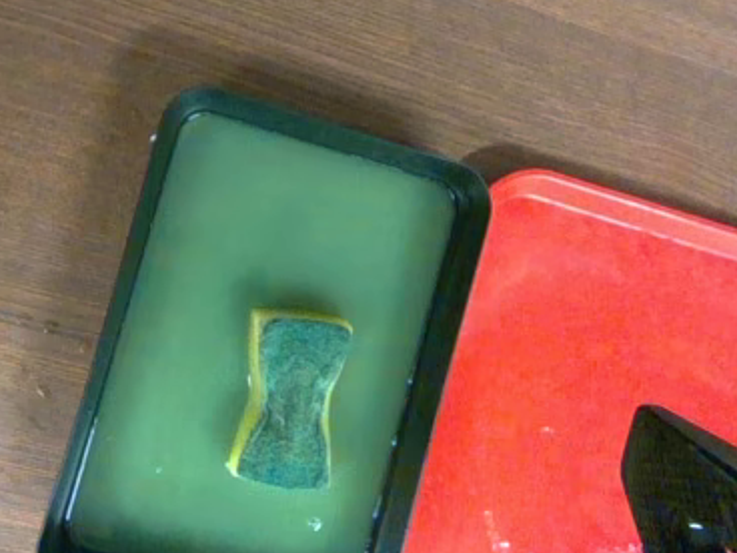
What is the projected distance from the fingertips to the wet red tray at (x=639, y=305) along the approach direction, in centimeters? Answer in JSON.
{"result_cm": 28}

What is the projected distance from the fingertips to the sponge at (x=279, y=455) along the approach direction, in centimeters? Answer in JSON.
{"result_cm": 19}

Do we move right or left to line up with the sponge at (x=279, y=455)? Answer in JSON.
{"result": "left"}

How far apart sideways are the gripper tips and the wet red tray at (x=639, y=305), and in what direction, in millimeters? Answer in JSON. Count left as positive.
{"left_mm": -215}

